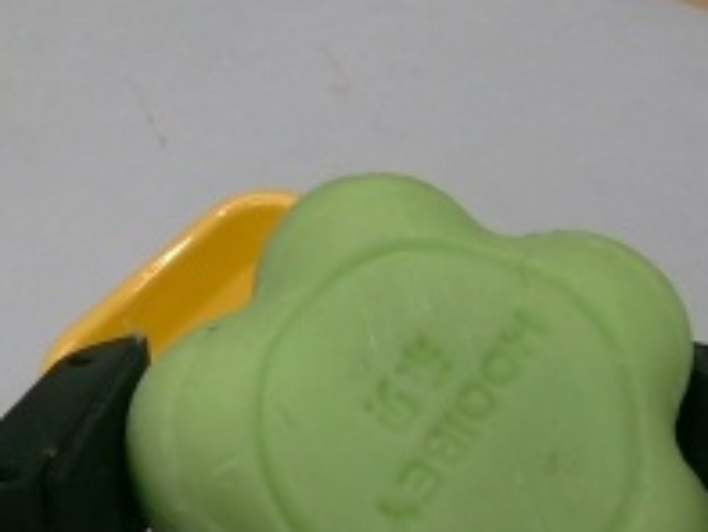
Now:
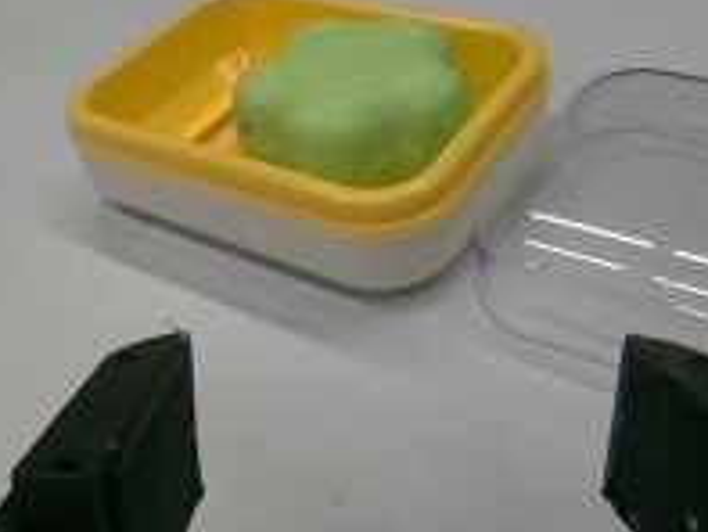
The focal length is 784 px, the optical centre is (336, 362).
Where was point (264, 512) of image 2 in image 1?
out of view
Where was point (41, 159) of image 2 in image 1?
[13, 357]
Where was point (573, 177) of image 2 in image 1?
out of view
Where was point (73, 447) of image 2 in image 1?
on the gripper
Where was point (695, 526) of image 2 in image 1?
on the gripper
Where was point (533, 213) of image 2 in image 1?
out of view
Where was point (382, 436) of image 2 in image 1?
out of view
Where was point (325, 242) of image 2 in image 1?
out of view
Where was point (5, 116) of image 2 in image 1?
out of view
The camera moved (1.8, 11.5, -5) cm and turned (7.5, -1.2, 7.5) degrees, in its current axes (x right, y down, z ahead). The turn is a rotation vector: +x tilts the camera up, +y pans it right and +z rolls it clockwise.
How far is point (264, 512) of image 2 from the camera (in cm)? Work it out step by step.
Same point in image 1: out of view, so can't triangulate
Estimated depth: about 17.5 cm
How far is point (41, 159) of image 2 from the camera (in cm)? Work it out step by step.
Same point in image 1: (13, 357)
Lens distortion: small
Corrected for the turn = (13, 357) rotated by (-7.5, 1.2, -7.5) degrees = (37, 501)
Shift in y = 501 - 159 = 342 px
Pixels from centre = 501 - 362 = 139 px
Depth = (focal length * move down - pixels from centre * move ahead) / shift = (784 * 11.5 - 139 * (-5)) / 342 = (9016 - (-695)) / 342 = 9711 / 342 = 28.4 cm
